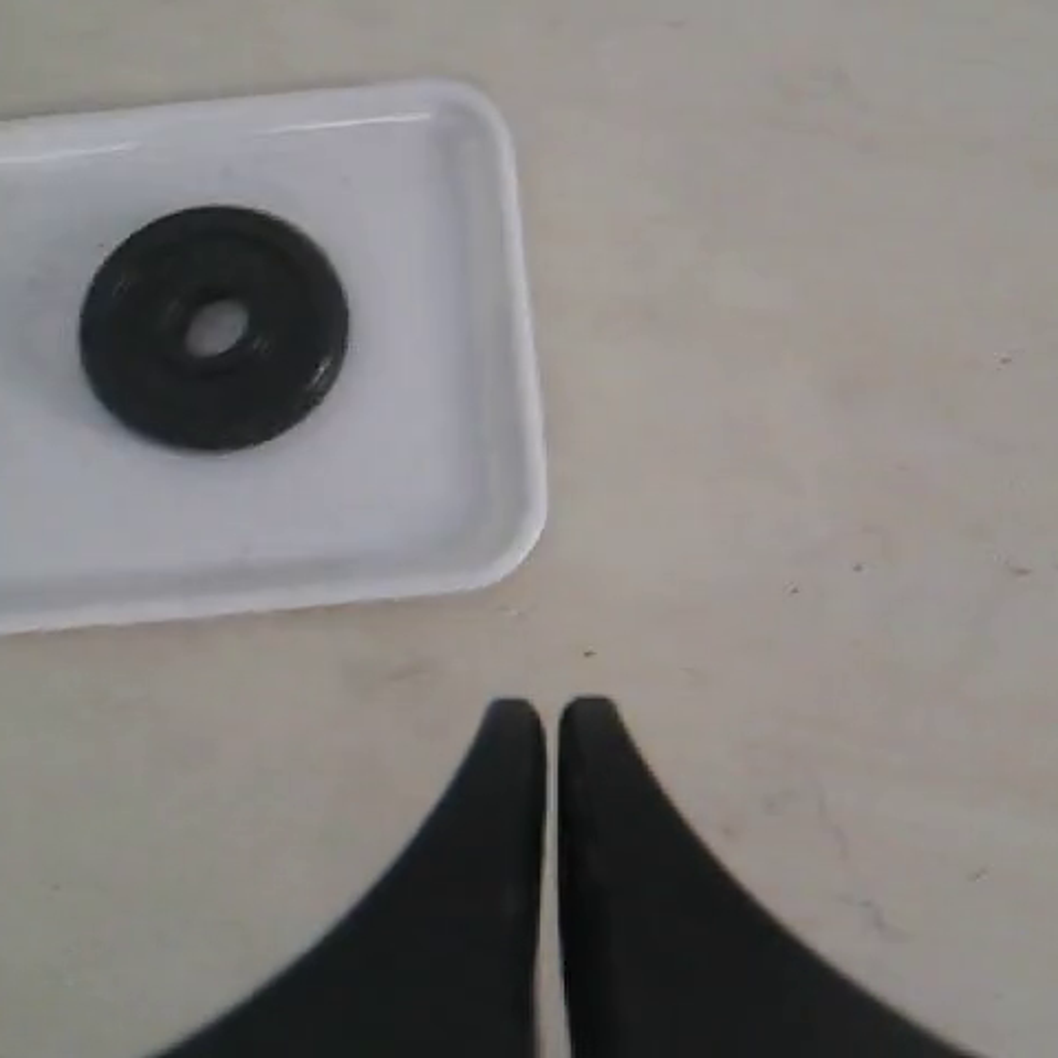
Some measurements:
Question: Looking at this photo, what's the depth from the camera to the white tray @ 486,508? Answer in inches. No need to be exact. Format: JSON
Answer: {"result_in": 14}

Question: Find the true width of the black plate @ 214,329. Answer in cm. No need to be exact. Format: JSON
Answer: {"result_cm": 9}

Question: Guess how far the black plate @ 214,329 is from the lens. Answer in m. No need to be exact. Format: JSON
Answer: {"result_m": 0.38}

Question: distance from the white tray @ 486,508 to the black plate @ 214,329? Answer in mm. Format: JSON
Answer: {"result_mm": 117}

